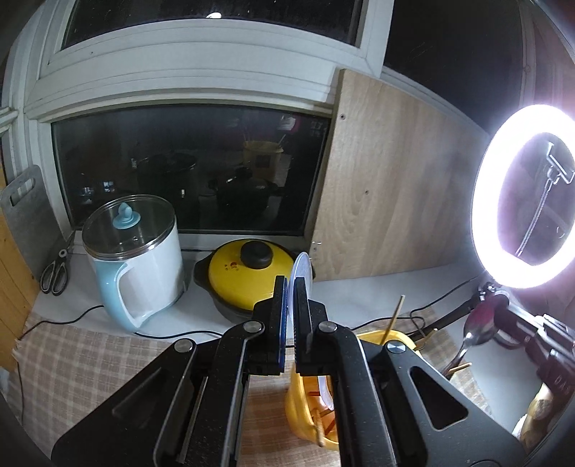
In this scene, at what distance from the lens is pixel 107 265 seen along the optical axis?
0.677 ft

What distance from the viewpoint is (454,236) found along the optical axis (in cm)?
52.2

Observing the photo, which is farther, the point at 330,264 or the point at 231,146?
the point at 330,264

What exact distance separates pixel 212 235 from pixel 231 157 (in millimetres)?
183

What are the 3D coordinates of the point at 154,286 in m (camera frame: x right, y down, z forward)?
(-0.197, 0.087, 0.274)

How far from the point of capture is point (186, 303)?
345 mm

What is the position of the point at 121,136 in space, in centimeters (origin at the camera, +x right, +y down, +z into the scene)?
(-32.2, -17.6, 31.0)

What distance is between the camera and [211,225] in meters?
0.478

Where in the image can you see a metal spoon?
[480,323]

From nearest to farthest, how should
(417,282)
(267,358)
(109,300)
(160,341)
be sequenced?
(267,358)
(109,300)
(160,341)
(417,282)

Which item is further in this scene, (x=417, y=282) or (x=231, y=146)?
(x=417, y=282)

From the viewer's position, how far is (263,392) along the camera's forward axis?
0.802ft

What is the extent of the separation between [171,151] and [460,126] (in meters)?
0.627

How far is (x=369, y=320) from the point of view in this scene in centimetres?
38.3

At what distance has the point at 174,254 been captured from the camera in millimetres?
306

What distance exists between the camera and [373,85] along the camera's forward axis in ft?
0.947

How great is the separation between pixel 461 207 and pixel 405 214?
0.237m

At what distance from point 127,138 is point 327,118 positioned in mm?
395
